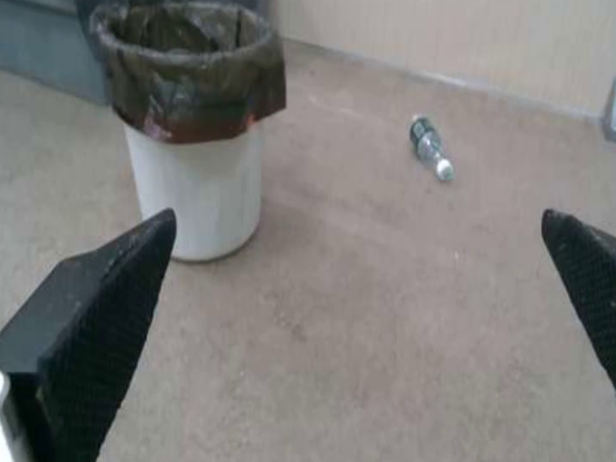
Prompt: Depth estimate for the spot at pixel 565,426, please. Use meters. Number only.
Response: 0.453

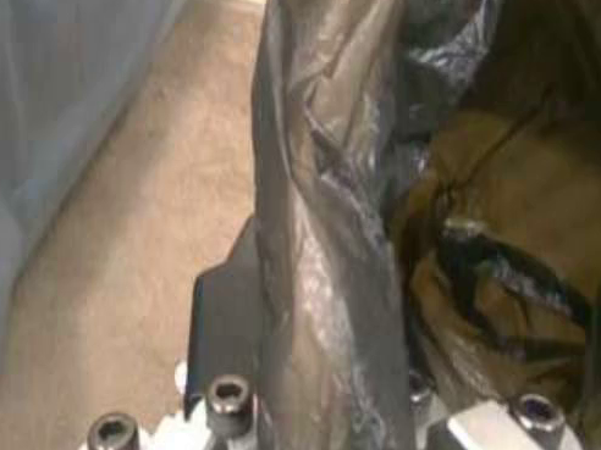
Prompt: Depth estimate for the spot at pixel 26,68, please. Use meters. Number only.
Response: 0.370

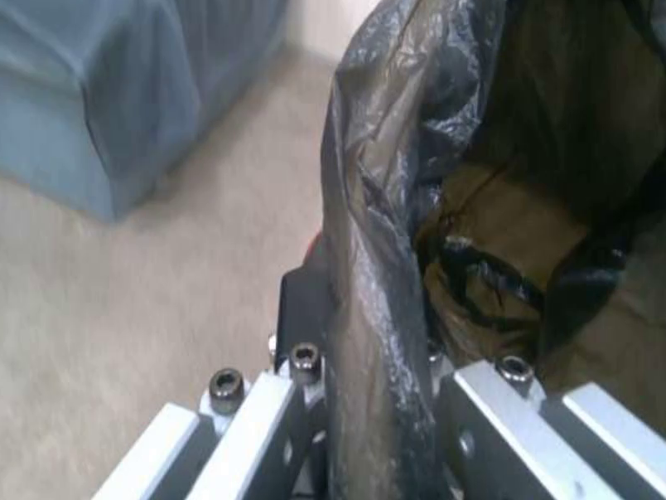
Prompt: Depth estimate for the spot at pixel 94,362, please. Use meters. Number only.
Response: 0.478

